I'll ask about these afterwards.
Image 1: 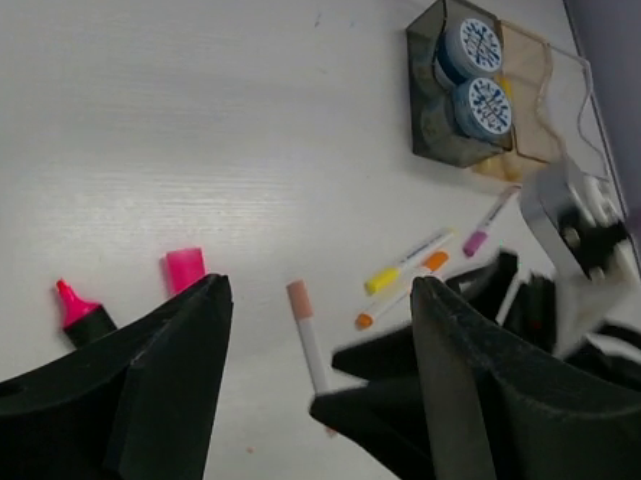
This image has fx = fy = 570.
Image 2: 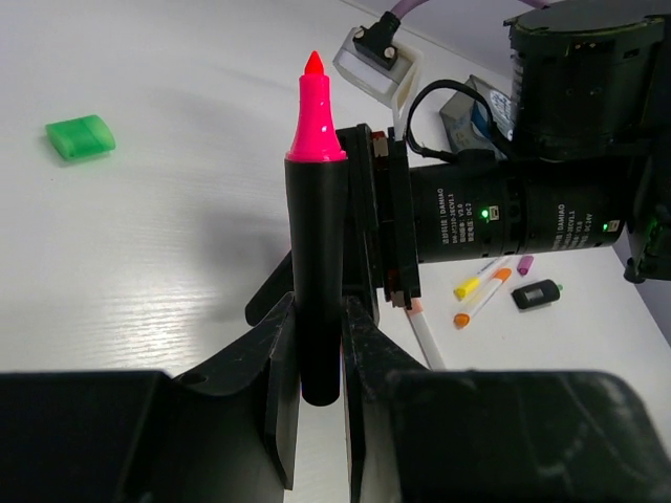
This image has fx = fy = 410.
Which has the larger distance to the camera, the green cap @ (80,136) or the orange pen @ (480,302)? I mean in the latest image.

the orange pen

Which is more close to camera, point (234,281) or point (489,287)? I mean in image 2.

point (234,281)

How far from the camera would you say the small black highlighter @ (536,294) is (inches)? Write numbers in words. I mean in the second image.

eighteen inches

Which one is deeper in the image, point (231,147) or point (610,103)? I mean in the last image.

point (231,147)

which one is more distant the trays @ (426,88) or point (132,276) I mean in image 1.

the trays @ (426,88)

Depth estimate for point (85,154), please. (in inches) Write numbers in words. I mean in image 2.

ten inches

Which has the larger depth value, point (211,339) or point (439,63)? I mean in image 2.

point (439,63)

